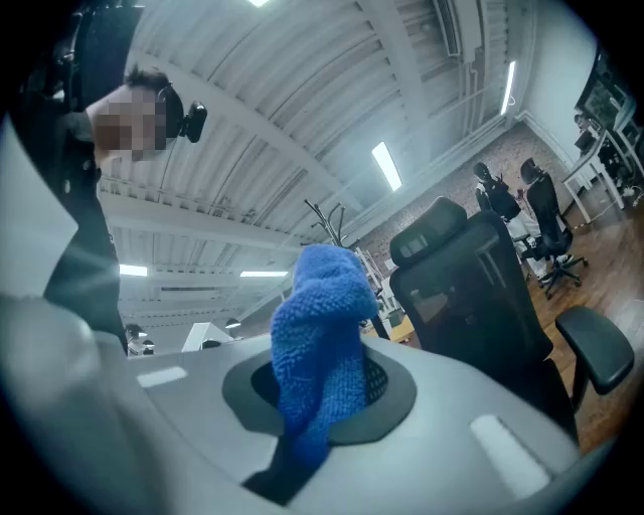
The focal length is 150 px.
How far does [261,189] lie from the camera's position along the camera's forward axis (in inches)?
77.99

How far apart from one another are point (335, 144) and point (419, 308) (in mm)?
2152

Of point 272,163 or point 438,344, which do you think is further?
point 272,163

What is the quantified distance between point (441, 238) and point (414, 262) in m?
0.15

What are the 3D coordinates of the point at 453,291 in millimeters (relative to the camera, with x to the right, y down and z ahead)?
(485, 136, 457)

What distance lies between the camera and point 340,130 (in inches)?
64.57

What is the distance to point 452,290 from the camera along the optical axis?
46.1 cm

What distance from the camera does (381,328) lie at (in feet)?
2.34

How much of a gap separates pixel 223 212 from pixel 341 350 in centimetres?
253.5

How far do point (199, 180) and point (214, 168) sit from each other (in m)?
0.25

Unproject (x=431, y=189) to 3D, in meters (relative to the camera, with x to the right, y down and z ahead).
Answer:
(2.224, -1.341, 2.605)

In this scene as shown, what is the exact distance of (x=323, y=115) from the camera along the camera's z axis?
4.582 ft

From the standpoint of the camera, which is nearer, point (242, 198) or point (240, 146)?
point (240, 146)

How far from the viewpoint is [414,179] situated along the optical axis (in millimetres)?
2459

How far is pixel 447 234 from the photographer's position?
490 mm

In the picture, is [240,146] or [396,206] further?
[396,206]

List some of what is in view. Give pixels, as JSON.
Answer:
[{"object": "cloth", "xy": [320, 342]}]

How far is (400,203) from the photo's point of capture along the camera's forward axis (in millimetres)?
2894
